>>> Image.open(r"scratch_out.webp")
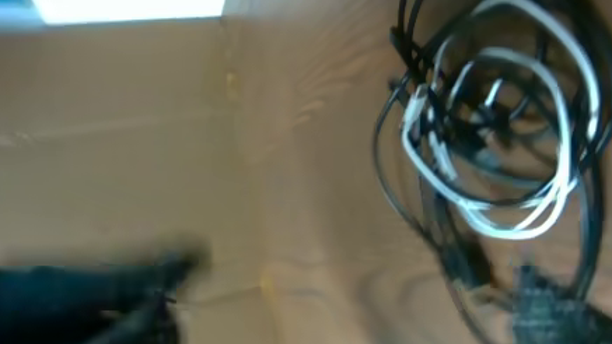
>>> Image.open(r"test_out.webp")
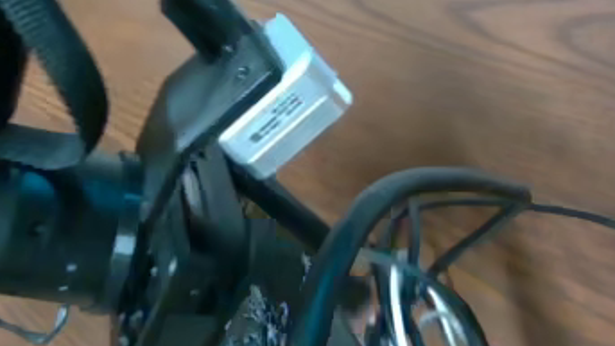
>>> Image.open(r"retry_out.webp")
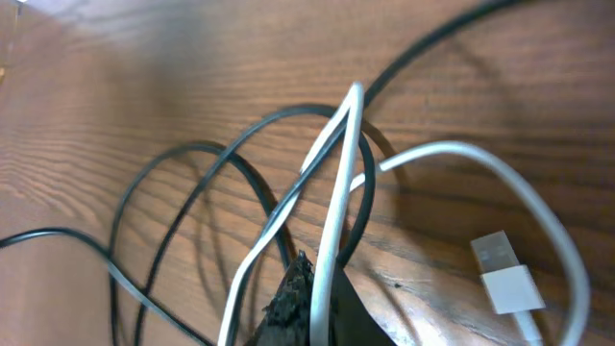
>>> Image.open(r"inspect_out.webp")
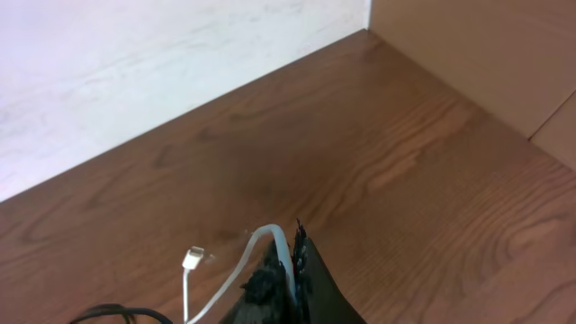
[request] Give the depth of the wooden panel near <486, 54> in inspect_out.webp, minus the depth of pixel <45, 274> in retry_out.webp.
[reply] 14.7 centimetres
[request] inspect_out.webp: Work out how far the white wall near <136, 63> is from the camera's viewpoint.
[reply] ~48.6 centimetres
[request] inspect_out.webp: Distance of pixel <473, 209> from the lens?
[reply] ~42.5 centimetres
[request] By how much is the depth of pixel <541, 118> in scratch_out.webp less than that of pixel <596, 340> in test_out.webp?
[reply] 14.4 centimetres
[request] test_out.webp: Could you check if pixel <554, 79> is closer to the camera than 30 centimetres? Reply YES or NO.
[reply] NO
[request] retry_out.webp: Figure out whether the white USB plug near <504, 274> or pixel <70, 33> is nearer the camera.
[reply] The white USB plug near <504, 274>
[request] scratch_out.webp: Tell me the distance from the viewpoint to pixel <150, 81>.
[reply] ~96.3 centimetres
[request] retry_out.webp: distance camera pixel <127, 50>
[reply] ~31.2 centimetres
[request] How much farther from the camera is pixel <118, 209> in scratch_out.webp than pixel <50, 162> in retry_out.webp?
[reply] 53.8 centimetres
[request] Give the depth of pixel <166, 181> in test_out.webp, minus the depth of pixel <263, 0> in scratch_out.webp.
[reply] -47.7 centimetres
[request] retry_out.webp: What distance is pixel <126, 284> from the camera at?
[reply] ~24.5 centimetres
